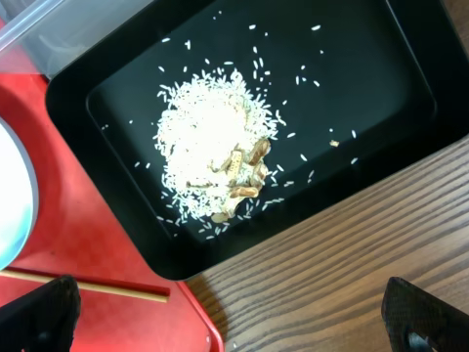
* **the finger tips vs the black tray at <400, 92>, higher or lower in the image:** lower
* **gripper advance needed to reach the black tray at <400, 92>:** 17.7 cm
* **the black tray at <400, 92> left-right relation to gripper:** right
